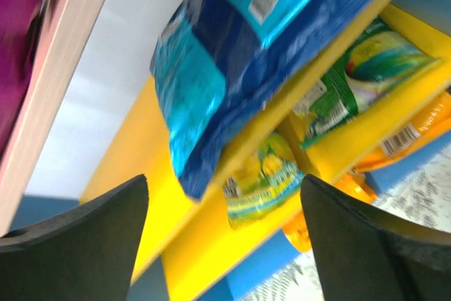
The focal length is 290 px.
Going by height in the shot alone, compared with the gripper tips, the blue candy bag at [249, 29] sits higher.
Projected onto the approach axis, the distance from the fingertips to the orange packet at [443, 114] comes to 13.4 centimeters.
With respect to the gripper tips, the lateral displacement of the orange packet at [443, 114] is 22.9 centimeters right.
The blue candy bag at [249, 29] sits 9.1 centimeters from the gripper's fingertips.
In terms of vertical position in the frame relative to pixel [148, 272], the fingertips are further up.
